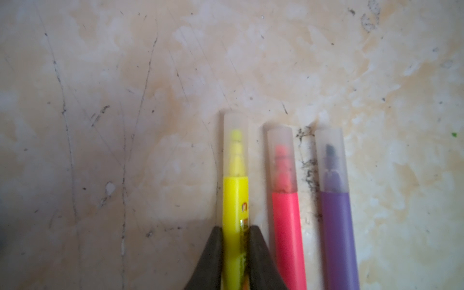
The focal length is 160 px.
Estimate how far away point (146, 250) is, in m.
0.095
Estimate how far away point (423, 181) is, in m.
0.108
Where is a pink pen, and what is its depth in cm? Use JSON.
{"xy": [286, 207], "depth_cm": 9.0}
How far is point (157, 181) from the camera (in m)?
0.101
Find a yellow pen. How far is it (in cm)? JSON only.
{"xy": [234, 200], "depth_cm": 8.8}
